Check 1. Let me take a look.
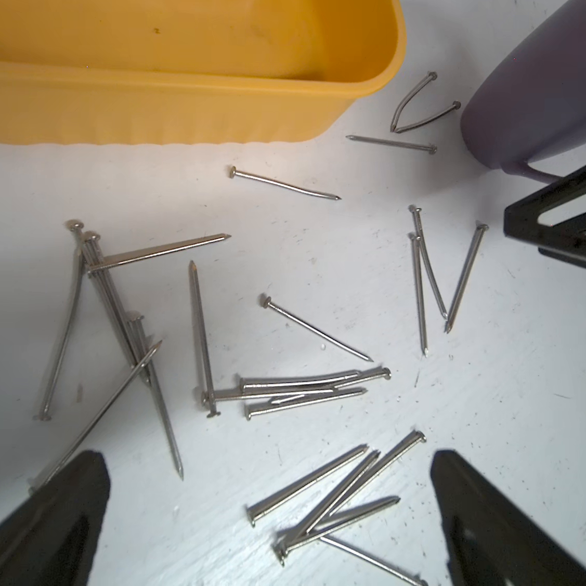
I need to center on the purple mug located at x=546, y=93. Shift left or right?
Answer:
right
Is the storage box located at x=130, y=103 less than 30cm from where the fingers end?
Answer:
yep
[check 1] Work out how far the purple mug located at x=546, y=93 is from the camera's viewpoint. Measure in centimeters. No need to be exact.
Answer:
about 22cm
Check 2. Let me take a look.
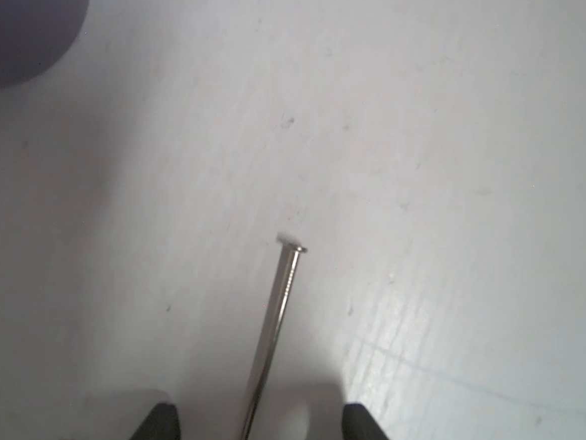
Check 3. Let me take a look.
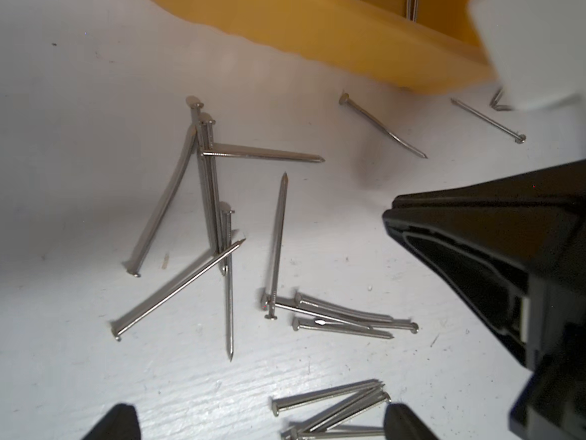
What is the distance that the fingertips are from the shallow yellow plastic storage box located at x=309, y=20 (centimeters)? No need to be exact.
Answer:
about 14cm
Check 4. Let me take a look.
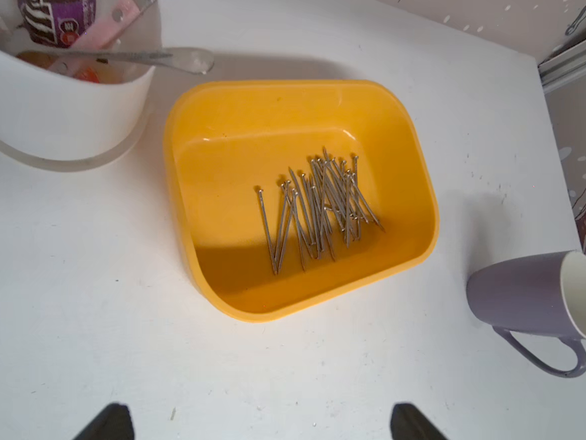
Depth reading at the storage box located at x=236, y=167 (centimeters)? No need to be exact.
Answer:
about 31cm
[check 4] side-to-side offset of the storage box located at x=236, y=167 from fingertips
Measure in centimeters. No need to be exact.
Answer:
left 3cm
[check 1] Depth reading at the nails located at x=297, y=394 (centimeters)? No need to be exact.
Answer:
about 19cm
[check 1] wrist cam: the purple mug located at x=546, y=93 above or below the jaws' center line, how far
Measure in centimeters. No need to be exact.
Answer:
up 8cm
